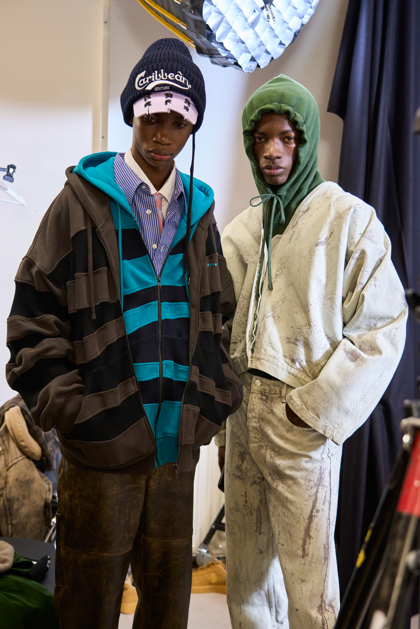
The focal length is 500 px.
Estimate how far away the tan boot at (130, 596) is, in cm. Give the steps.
Edges: (131, 576), (126, 613)
Real size ≈ 14.4 cm
Apparent size = √((131 − 126)² + (613 − 576)²) = 37 px
Distance from the camera = focal length × real size ÷ apparent size = 500 × 14.4 ÷ 37 = 194.6 cm
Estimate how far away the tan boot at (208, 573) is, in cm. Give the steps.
Edges: (212, 553), (212, 592)
Real size ≈ 16.1 cm
Apparent size = 592 − 553 = 39 px
Distance from the camera = focal length × real size ÷ apparent size = 500 × 16.1 ÷ 39 = 206.4 cm
